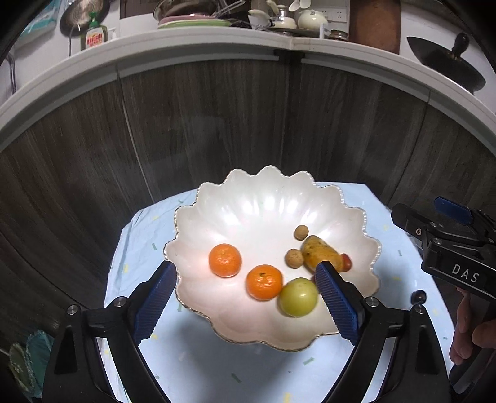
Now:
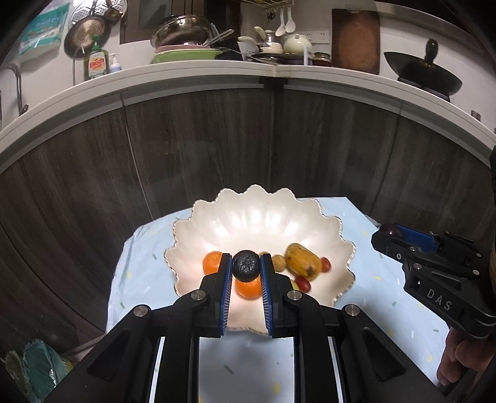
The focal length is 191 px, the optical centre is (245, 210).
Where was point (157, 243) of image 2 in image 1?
[157, 231]
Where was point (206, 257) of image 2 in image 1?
[213, 250]
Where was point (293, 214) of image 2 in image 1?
[312, 202]
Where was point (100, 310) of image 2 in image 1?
[101, 298]
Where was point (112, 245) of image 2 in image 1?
[109, 231]
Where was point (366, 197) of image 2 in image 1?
[386, 186]
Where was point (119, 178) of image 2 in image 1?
[115, 158]
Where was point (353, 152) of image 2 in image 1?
[375, 137]
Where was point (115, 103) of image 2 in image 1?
[109, 75]
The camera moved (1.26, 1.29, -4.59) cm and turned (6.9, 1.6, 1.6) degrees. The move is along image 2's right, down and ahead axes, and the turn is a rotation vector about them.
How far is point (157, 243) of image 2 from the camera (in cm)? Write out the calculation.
In image 1: (157, 231)
Lens distortion: too large to triangulate
Estimated depth ≈ 34.6 cm
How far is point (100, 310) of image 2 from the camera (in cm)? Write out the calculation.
In image 1: (101, 298)
Lens distortion: too large to triangulate
Estimated depth ≈ 42.1 cm
